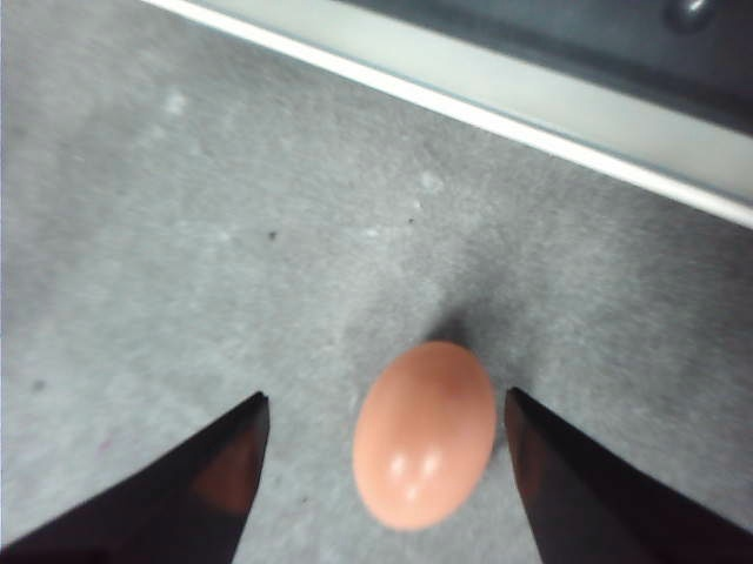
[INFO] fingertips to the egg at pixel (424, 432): 4 cm
